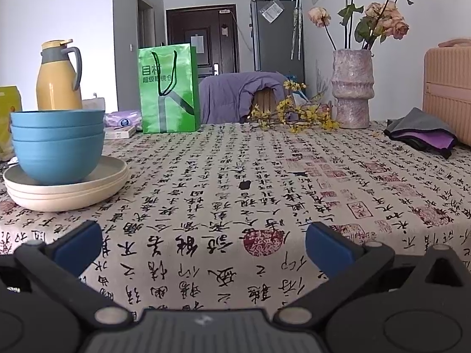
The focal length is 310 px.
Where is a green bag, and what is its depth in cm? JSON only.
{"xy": [167, 69], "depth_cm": 96.3}
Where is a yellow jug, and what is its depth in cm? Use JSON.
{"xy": [57, 85], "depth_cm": 83.2}
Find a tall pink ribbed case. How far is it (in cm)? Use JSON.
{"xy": [461, 87], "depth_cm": 55.4}
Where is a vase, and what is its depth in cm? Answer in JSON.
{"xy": [352, 66], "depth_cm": 84.9}
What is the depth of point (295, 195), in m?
0.418
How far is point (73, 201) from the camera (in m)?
0.381
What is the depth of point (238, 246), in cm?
31.1
